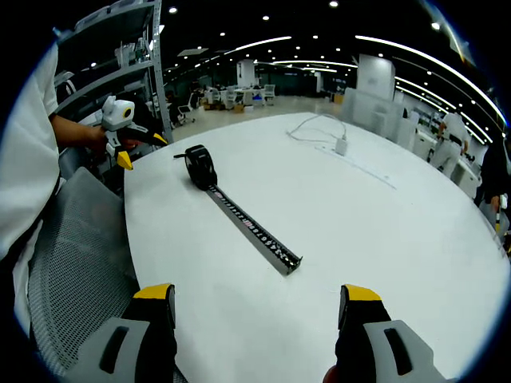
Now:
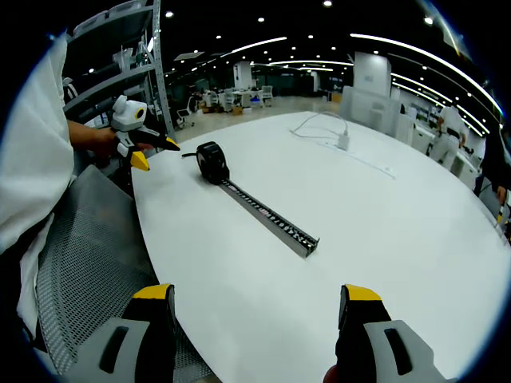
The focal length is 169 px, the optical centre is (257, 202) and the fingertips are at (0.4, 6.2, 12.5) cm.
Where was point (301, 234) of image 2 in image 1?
[283, 250]
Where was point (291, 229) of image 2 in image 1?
[273, 244]
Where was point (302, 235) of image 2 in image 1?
[284, 252]
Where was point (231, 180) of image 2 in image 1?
[218, 186]
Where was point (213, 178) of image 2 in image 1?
[200, 183]
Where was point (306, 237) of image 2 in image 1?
[288, 254]
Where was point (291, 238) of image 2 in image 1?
[272, 255]
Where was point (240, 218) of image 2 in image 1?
[225, 226]
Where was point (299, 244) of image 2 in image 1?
[281, 261]
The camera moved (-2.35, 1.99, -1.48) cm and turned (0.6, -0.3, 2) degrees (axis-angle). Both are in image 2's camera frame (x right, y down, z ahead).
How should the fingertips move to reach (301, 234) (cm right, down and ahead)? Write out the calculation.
Match in image 1: (283, 250)
Lens distortion: small
With the camera's turn undone = (283, 250) rotated by (-0.6, 0.3, -2) degrees = (286, 251)
Disparity in y = 251 - 234 = 17 px
Pixels from centre = 251 - 202 = 49 px
Depth = (focal length * move down - pixels from centre * move ahead) / disparity = (169 * 1.99 - 49 * (-1.48)) / 17 = (336.31 - (-72.52)) / 17 = 408.83 / 17 = 24.0 cm
Right of the camera ≈ 6.4 cm
Down from the camera ≈ 4.6 cm
From the fingertips = (right, down, depth) - fingertips = (6.4, 4.6, 24.0) - (0.4, 6.2, 12.5) = (6.0, -1.6, 11.5) cm
Would closing now pinch that exact spot? no
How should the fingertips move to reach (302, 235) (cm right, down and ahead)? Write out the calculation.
Match in image 1: (284, 252)
Lens distortion: small
With the camera's turn undone = (284, 252) rotated by (-0.6, 0.3, -2) degrees = (287, 253)
Disparity in y = 253 - 235 = 18 px
Pixels from centre = 253 - 202 = 51 px
Depth = (focal length * move down - pixels from centre * move ahead) / disparity = (169 * 1.99 - 51 * (-1.48)) / 18 = (336.31 - (-75.48)) / 18 = 411.79 / 18 = 22.9 cm
Right of the camera ≈ 6.2 cm
Down from the camera ≈ 4.6 cm
From the fingertips = (right, down, depth) - fingertips = (6.2, 4.6, 22.9) - (0.4, 6.2, 12.5) = (5.8, -1.6, 10.4) cm
Would closing now pinch that exact spot? no
